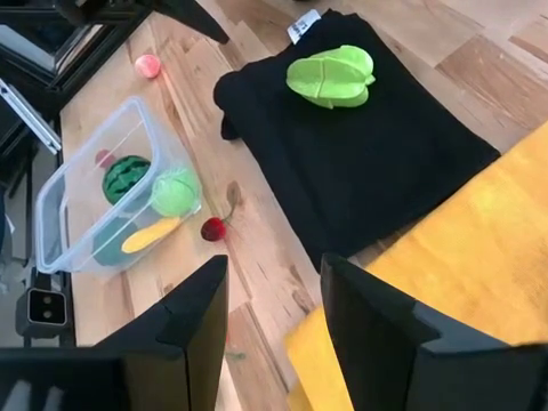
Q: To separate the striped green melon from the gripper, is it good advice to move the striped green melon toward the camera image's right?
A: No.
Q: Turning the photo 90 degrees so its left edge becomes the bottom, would the striped green melon be below or above the gripper?
A: Below.
Q: If the black cloth @ (365, 164) swapped spots with whatever lies at the centre of the frame, would the black cloth @ (365, 164) head left or right?
A: Left.
